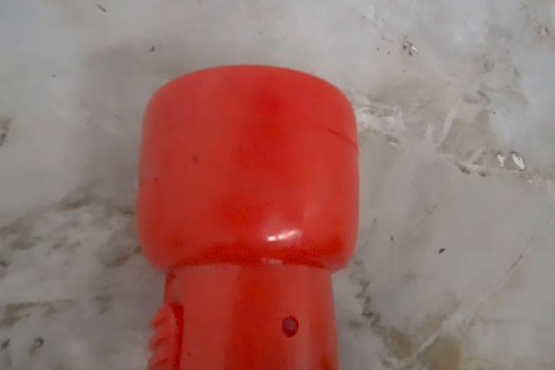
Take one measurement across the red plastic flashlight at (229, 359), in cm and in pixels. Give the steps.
Physical size ≈ 3.4 cm
Opposite edges: (150, 359), (338, 359)
Apparent size = 338 - 150 = 188 px
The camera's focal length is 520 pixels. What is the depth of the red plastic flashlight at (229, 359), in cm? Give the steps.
Distance from the camera = focal length × physical size / apparent size = 520 × 3.4 / 188 = 9.4 cm
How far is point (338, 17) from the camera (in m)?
0.153
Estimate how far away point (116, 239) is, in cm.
12.1
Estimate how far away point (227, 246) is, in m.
0.089
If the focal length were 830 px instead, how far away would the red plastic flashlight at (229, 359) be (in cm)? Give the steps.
Distance from the camera = focal length × physical size / apparent size = 830 × 3.4 / 188 = 15.0 cm
